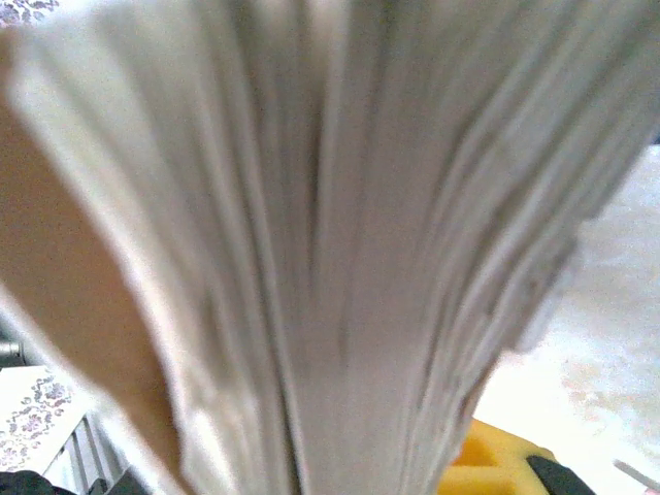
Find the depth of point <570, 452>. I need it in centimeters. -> 23.5 centimeters.
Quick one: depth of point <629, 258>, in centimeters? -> 27.6 centimeters.
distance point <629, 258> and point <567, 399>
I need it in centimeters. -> 10.8 centimeters.
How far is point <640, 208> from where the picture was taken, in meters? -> 0.291 meters.
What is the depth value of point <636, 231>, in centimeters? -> 28.3 centimeters.
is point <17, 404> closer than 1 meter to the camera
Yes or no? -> Yes.
